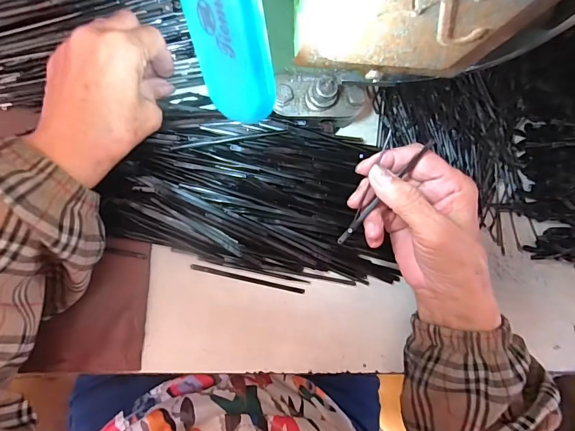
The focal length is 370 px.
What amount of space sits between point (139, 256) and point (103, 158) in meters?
0.098

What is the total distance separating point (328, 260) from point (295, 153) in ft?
0.314

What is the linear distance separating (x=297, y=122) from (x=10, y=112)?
0.788 feet

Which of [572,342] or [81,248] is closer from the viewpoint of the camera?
[81,248]

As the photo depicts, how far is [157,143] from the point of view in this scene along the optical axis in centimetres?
29.4

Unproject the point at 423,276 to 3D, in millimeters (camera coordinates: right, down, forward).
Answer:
(104, 47, 294)

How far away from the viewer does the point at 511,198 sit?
37.3 cm

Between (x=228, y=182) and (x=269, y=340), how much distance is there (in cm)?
13.9

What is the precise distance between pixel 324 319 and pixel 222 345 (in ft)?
0.297

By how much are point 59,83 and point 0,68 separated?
0.109m

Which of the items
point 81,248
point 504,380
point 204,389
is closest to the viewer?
point 81,248

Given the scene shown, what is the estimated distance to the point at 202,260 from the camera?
0.312m

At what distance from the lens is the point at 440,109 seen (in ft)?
1.177

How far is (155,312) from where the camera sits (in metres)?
0.300

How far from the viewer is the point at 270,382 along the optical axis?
0.377 metres

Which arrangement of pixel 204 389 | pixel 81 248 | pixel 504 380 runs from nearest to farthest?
pixel 81 248 < pixel 504 380 < pixel 204 389

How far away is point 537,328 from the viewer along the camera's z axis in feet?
1.211

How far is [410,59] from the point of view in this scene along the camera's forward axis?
0.176 m

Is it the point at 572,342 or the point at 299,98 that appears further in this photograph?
the point at 572,342

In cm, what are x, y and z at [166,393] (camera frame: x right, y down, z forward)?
(-12.5, 18.4, 37.3)

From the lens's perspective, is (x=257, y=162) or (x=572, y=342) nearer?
(x=257, y=162)

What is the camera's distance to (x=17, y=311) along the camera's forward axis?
0.218 metres

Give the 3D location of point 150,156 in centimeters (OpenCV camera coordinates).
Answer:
(-11.1, -4.8, 29.2)
